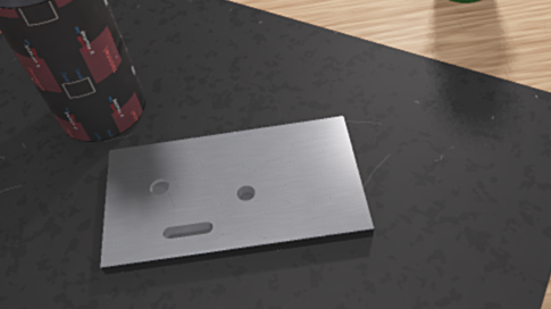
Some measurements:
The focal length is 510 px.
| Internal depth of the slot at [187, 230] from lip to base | 0.4 in |
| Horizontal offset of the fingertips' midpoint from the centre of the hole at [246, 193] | 5.1 in |
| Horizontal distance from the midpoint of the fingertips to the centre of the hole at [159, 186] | 6.0 in |
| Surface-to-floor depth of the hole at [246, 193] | 0.3 in |
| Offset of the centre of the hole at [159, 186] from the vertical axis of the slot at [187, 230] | 1.5 in |
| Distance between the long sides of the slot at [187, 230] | 0.3 in |
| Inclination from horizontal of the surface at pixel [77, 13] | 90° |
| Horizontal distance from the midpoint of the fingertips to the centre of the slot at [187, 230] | 4.4 in |
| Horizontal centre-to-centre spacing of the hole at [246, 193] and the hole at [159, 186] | 2.2 in |
